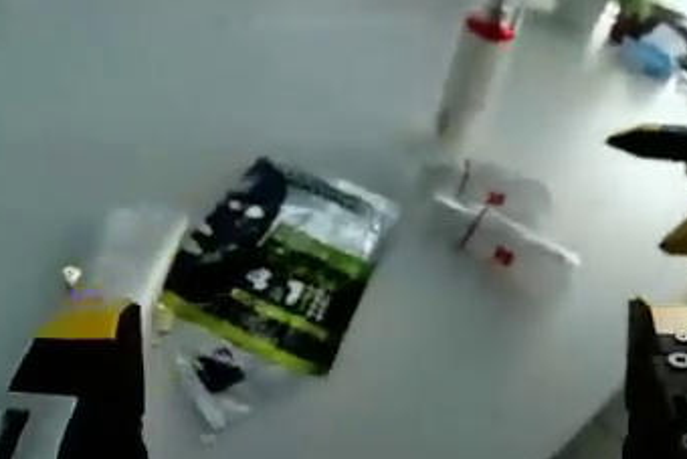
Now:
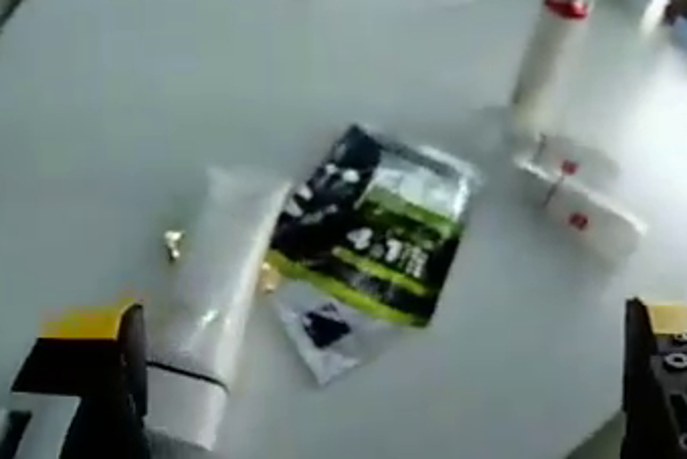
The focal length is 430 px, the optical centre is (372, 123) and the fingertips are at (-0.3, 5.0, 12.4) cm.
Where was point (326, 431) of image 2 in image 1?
out of view
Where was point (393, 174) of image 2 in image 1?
[299, 211]
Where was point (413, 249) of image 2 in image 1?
[316, 291]
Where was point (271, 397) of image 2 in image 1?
[163, 444]
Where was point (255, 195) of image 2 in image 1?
[153, 233]
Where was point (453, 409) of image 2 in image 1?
out of view
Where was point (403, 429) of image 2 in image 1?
out of view
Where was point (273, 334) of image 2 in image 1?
[163, 379]
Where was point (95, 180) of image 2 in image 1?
[4, 214]
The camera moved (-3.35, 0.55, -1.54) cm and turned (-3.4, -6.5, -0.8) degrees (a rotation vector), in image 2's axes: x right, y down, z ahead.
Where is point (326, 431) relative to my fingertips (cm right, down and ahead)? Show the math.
Match in image 1: out of view, so can't triangulate
Estimated depth: about 16.9 cm
Right of the camera: about -2.3 cm
Down from the camera: about 15.0 cm
Offset = (right, down, depth) - fingertips = (-2.3, 15.0, 16.9) - (-0.3, 5.0, 12.4) = (-2.0, 10.0, 4.5) cm
Between the fingers? no
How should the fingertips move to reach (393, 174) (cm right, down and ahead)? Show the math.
Match in image 1: (299, 211)
Lens distortion: small
With the camera's turn undone = (299, 211) rotated by (3.4, 6.5, 0.8) degrees = (348, 183)
Shift in x = 348 - 393 = -45 px
Pixels from centre = 348 - 372 = -24 px
Depth = (focal length * move right - pixels from centre * move ahead) / shift = (430 * (-3.35) - (-24) * (-1.54)) / (-45) = (-1440.5 - 36.96) / (-45) = -1477.46 / (-45) = 32.8 cm
Right of the camera = (x - centre x) * depth / focal length = (393 - 372) * 32.8 / 430 = 1.6 cm
Down from the camera = (y - centre y) * depth / focal length = (174 - 123) * 32.8 / 430 = 3.9 cm
Offset = (right, down, depth) - fingertips = (1.6, 3.9, 32.8) - (-0.3, 5.0, 12.4) = (1.9, -1.1, 20.4) cm
Between the fingers? no
